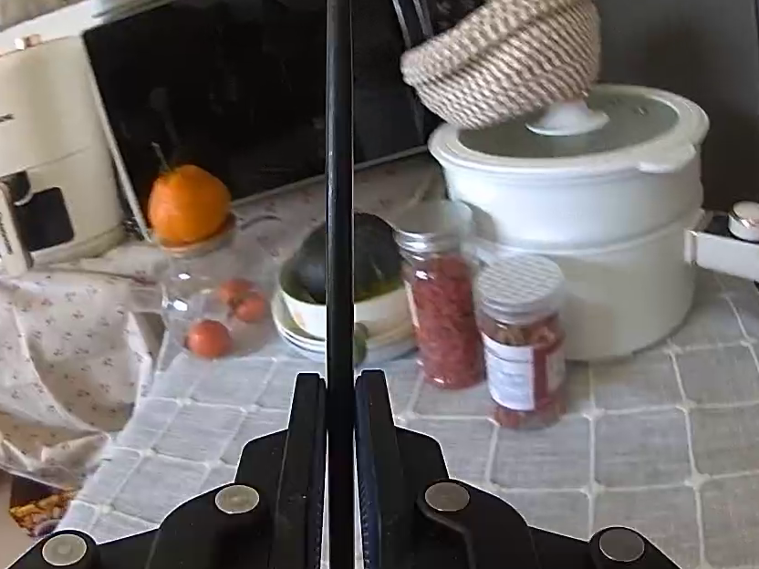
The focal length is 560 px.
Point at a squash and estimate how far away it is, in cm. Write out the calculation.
Location: (190, 202)
Edge pixels: (147, 219), (227, 189)
Apparent size = √((227 - 147)² + (219 - 189)²) = 85 px
Actual size ≈ 8.2 cm
Distance from the camera = focal length × actual size / apparent size = 560 × 8.2 / 85 = 54.0 cm
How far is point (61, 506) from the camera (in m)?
0.658
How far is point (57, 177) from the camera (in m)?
0.631
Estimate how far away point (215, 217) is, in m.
0.521
